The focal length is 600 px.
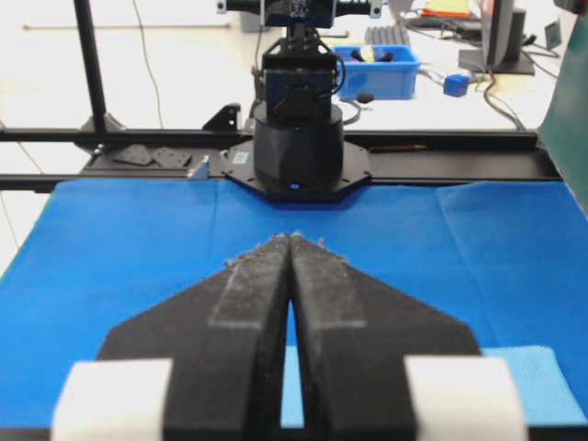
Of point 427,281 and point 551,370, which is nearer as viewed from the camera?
point 551,370

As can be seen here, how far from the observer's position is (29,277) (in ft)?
2.088

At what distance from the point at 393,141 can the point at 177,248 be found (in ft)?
1.402

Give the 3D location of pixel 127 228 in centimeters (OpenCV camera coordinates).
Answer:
(-19.9, -0.1, 72.9)

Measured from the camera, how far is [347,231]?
0.738m

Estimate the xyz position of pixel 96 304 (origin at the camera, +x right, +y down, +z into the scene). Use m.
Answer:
(-0.194, 0.076, 0.599)

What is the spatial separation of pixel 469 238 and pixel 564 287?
4.94 inches

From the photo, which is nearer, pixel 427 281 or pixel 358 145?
pixel 427 281

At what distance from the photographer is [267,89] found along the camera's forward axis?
0.712 meters

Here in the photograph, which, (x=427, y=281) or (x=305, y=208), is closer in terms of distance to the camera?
(x=427, y=281)

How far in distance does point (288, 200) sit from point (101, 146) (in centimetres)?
35.6

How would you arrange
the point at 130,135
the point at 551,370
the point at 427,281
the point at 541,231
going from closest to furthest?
the point at 551,370 < the point at 427,281 < the point at 541,231 < the point at 130,135

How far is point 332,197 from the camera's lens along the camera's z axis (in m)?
0.783

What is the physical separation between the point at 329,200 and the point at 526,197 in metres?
0.280

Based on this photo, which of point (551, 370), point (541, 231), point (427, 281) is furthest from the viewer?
point (541, 231)

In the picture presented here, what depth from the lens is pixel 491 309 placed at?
2.002ft

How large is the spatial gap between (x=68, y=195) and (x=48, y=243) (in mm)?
120

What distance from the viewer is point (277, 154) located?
77.2 centimetres

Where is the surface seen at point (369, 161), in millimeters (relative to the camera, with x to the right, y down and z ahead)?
(122, -104, 913)

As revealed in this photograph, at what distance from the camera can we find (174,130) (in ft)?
3.153

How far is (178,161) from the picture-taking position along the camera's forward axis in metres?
0.897

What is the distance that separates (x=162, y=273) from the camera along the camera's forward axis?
649 mm

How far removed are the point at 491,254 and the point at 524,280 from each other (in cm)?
5.6
